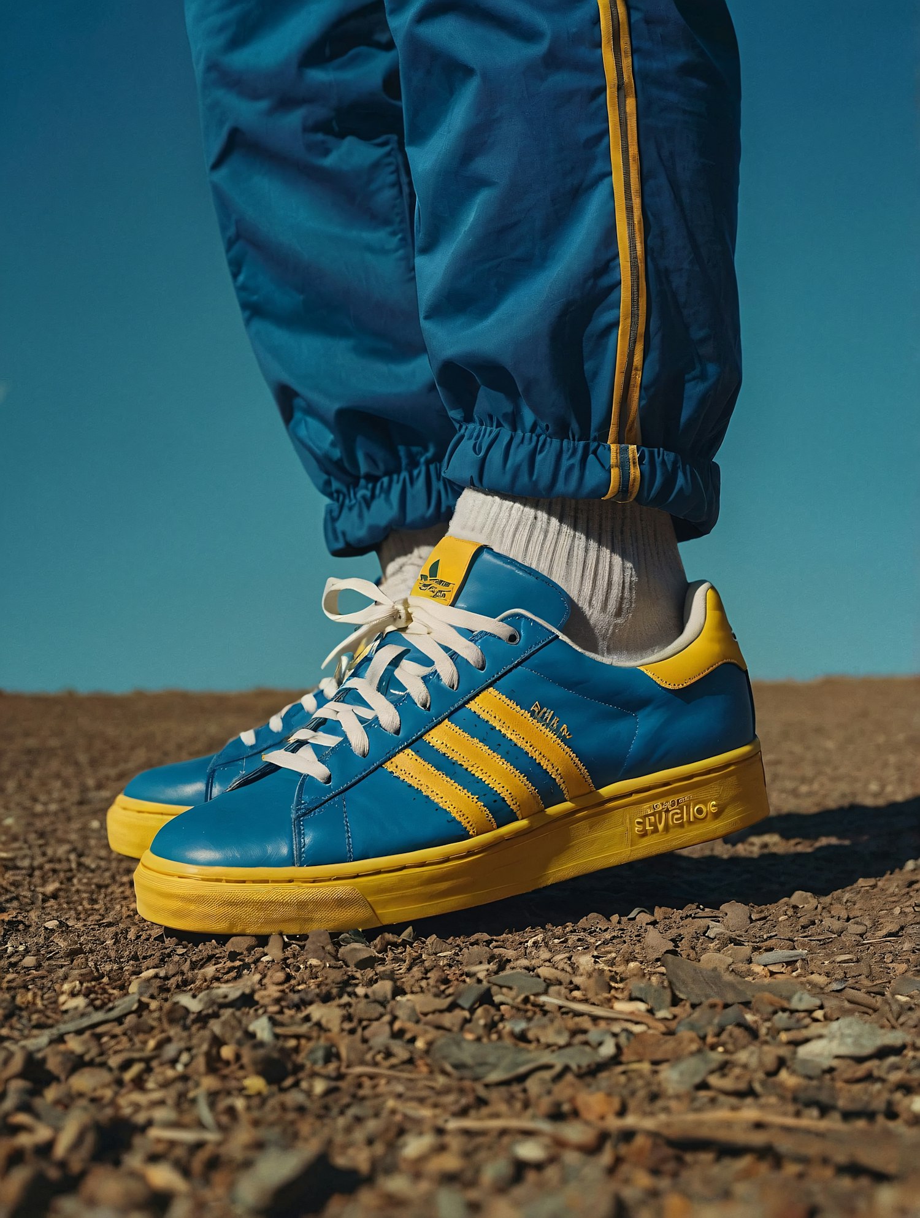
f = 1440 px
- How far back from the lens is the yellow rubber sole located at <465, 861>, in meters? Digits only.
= 0.655
